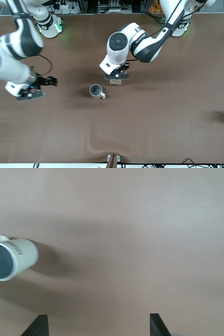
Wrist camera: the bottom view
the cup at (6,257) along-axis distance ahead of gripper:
253 mm
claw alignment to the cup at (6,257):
Left: 237 mm, up: 20 mm
